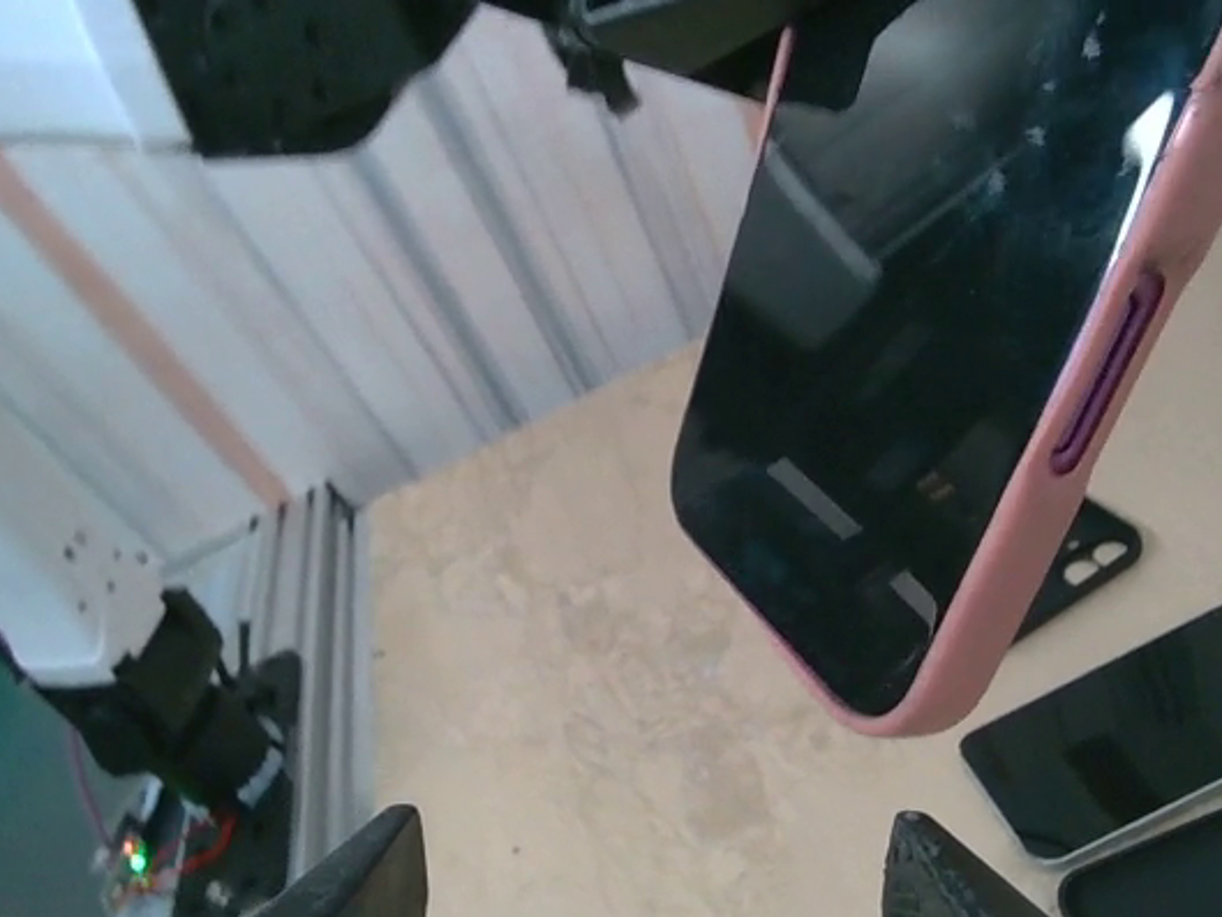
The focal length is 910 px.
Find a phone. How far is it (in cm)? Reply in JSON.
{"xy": [1160, 726], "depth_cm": 38.2}
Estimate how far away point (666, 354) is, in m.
0.834
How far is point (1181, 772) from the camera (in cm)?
36.5
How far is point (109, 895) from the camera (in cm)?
54.4
